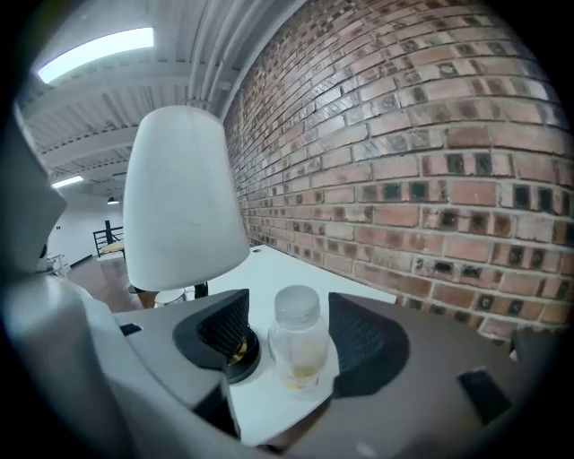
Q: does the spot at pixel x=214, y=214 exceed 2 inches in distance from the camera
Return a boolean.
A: True
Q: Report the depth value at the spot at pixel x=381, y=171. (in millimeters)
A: 299 millimeters.
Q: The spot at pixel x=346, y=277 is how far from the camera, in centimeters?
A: 43.8 centimeters.
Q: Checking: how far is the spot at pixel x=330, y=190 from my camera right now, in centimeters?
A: 44.3 centimeters.
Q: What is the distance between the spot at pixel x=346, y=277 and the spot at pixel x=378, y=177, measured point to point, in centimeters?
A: 33.5 centimeters.
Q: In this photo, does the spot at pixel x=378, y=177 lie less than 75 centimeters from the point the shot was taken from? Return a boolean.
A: True
